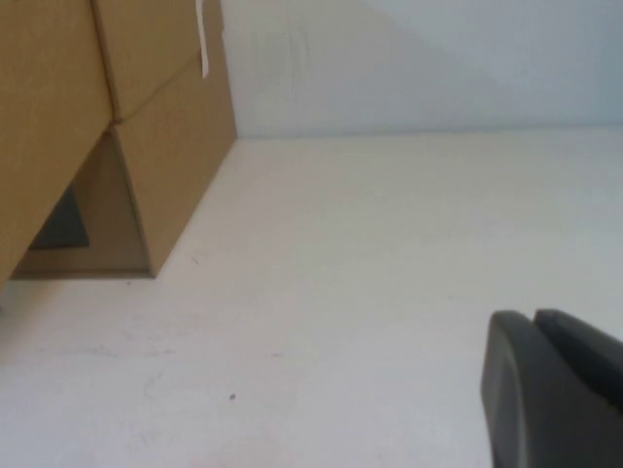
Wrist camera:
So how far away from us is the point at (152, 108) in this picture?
50.9 cm
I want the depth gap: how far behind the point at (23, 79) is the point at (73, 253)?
18.2 cm
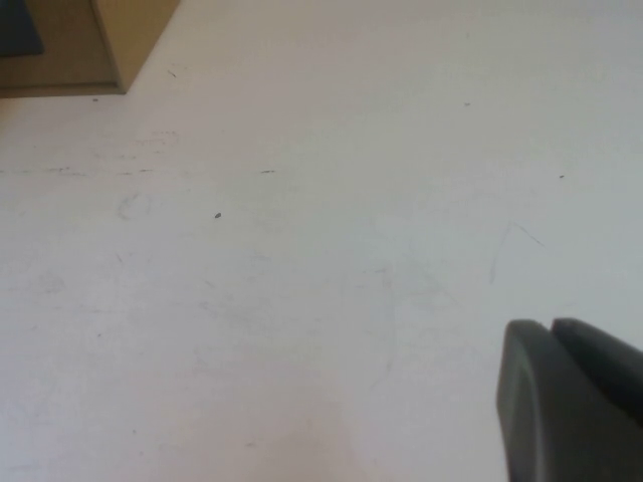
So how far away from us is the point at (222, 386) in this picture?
26.0 cm
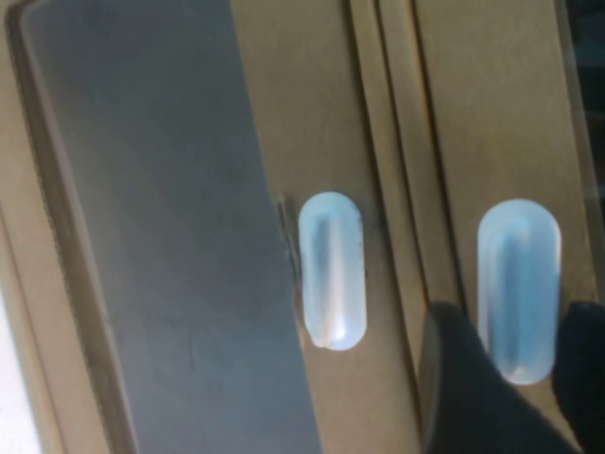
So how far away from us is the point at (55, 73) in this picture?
16.5 cm
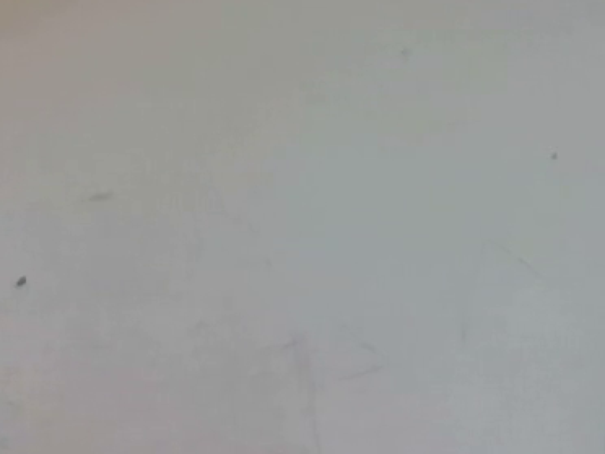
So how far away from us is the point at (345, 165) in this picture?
36.4 cm
